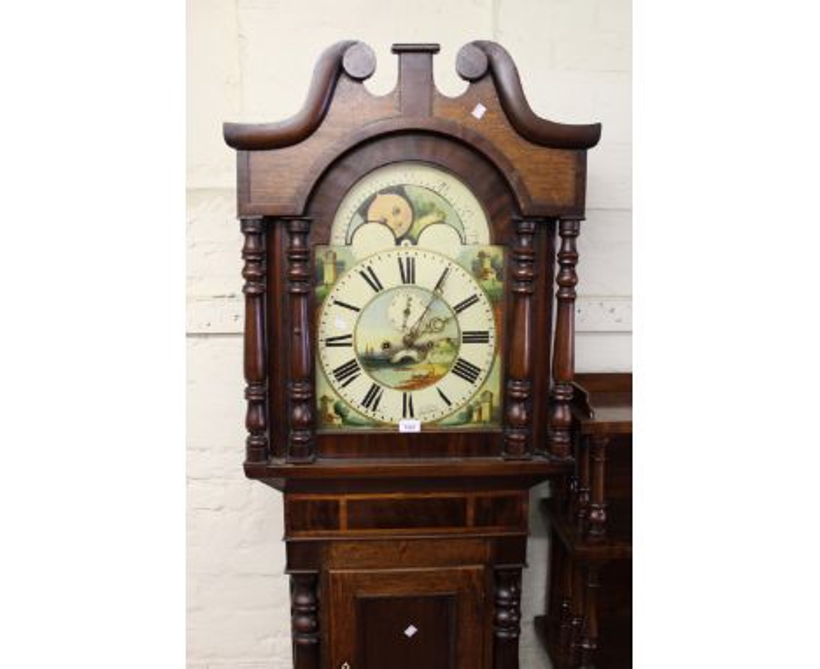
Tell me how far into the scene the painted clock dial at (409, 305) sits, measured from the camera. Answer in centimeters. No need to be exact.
163
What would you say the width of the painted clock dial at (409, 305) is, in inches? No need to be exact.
13
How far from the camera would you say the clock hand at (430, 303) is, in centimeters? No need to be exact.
163
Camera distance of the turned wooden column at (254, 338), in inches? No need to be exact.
63
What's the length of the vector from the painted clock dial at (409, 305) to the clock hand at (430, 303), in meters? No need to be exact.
0.04
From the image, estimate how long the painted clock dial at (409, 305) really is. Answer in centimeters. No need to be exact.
48
